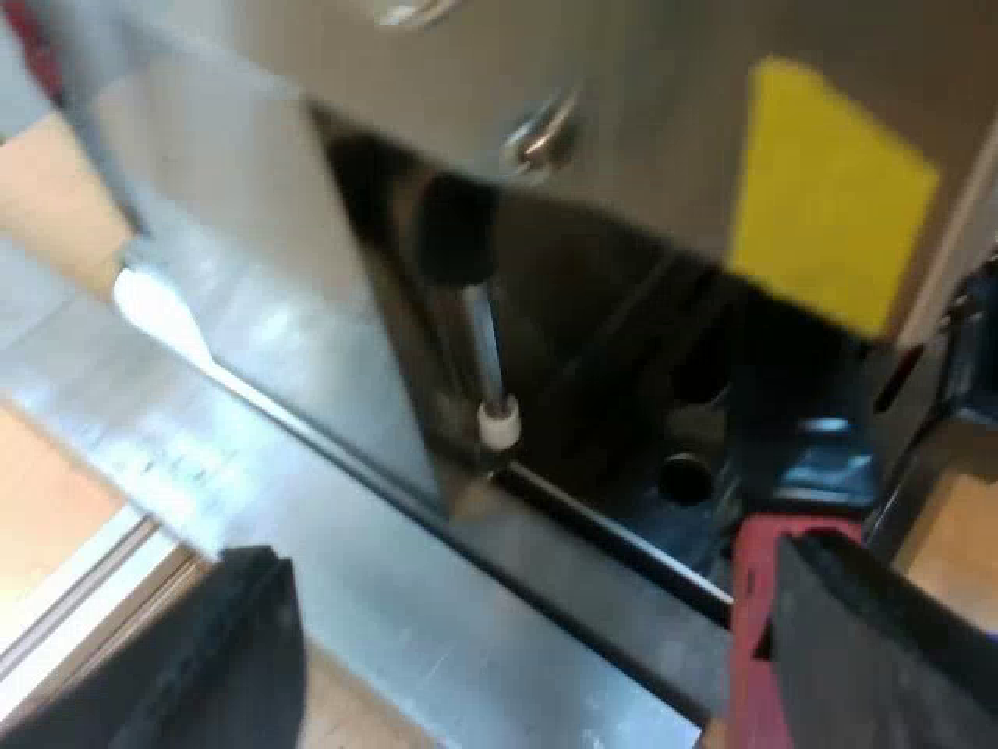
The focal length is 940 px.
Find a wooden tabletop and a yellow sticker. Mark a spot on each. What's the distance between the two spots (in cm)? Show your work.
Wooden tabletop: pixel (56, 500), depth ≈ 37.3 cm
Yellow sticker: pixel (835, 195), depth ≈ 12.8 cm
Gap in the image plane ≈ 23.1 cm
Depth gap = 37.3 − 12.8 = 24.5 cm
Total distance = √(gap in the image plane² + depth gap²) = √(23.1² + 24.5²) = 33.7 cm
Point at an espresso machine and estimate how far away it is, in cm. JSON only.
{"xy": [468, 94], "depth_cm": 15.8}
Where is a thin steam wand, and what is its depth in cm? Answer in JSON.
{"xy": [481, 351], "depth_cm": 26.2}
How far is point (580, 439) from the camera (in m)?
0.328
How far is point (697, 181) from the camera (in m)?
0.142
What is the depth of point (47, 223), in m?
0.425
